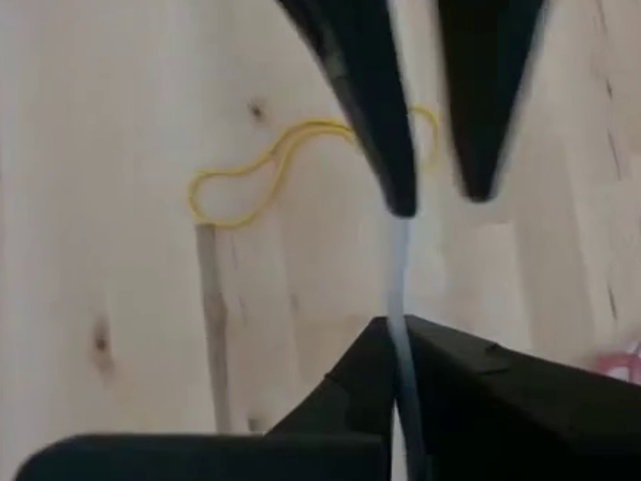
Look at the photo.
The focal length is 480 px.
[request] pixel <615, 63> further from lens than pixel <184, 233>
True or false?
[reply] True
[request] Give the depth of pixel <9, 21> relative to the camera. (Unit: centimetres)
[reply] 25.3 cm
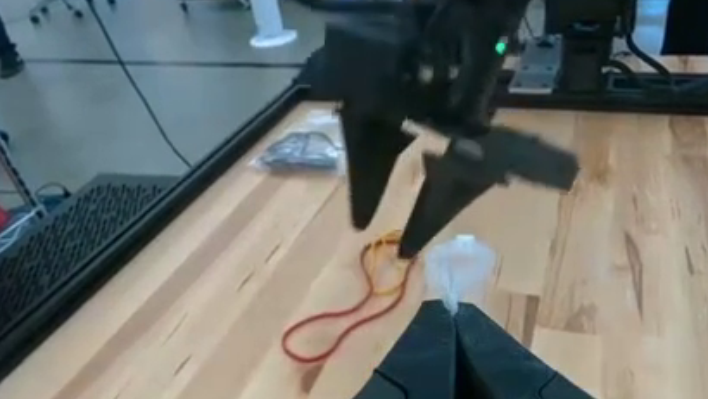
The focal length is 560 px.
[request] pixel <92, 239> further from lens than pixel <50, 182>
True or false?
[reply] False
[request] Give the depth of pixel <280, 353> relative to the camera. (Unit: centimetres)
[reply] 39.6 cm
